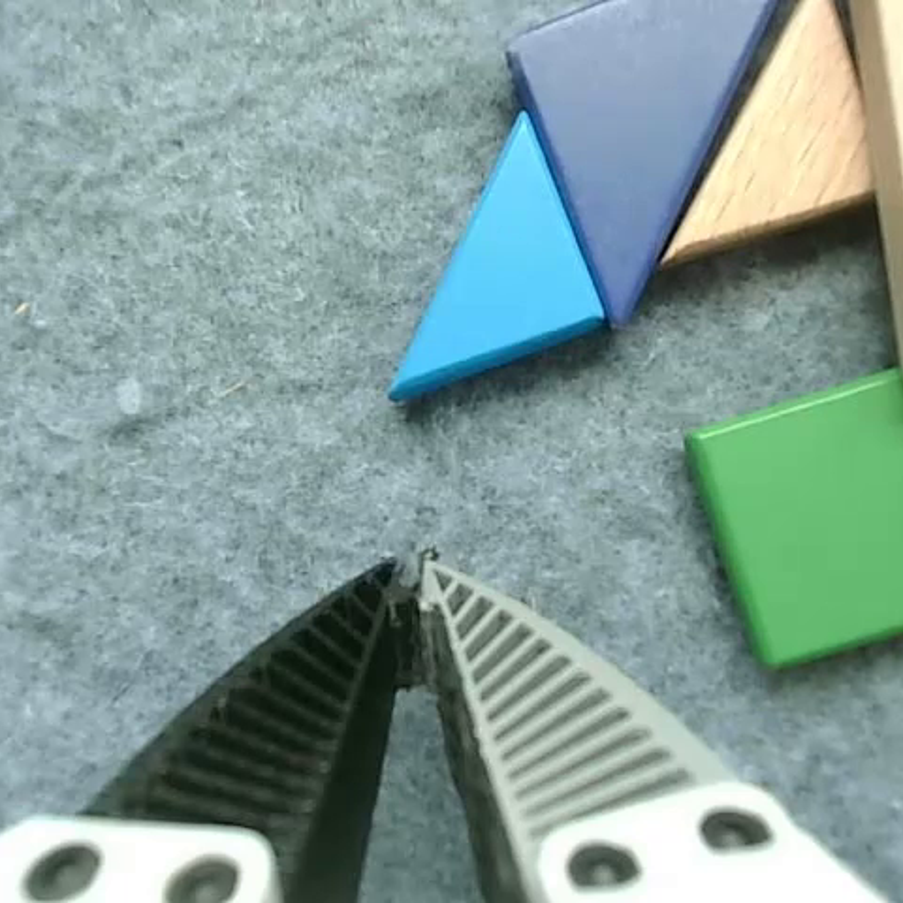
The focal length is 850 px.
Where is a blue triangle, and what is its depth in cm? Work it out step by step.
Location: (514, 273)
Endpoints: (453, 254), (599, 324)
Size in pixels = sqrt((599 - 453)^2 + (324 - 254)^2) = 162 px
Real size: about 2.4 cm
Depth = focal length * real size / size in pixels = 850 * 2.4 / 162 = 12.6 cm
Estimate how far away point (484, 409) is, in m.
0.134
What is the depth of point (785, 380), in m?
0.130
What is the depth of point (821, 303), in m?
0.130
